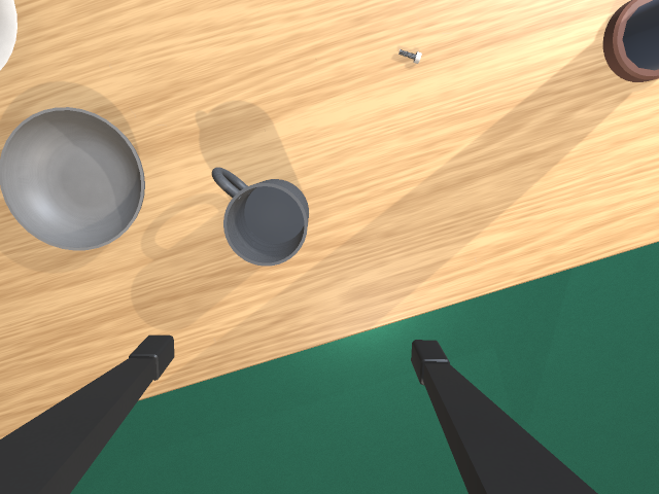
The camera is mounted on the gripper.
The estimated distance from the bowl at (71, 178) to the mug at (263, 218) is 8.6 inches.
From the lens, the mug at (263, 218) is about 20.6 inches away.
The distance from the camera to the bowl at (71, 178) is 20.0 inches.
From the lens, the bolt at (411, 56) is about 19.4 inches away.
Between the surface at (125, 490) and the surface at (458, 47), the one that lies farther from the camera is the surface at (125, 490).
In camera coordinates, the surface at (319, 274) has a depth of 21.3 inches.
